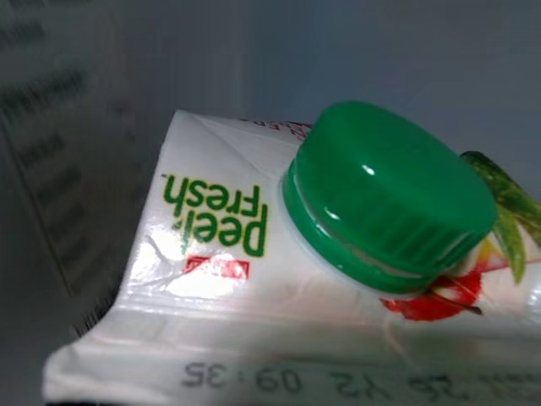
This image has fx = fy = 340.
**Question:** Is pixel <230, 303> less than 4 inches away from where the picture was taken? Return JSON.
**Answer:** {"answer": true}

**Question:** Pixel <519, 203> is how far from the camera (inches)? Return JSON.
**Answer:** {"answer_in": 4}

**Question:** At what distance from the camera does pixel <306, 204> appear (inches)? Return JSON.
**Answer:** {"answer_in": 3}

**Question:** Okay, pixel <274, 129> versus pixel <339, 378>: which one's closer to the camera? Return JSON.
**Answer:** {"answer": "pixel <339, 378>"}

**Question:** What distance is pixel <516, 304> from the camera at (inches)? Return JSON.
**Answer:** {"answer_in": 3}

**Question:** does pixel <455, 332> exceed 1.7 inches in distance from the camera
Return JSON.
**Answer:** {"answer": true}

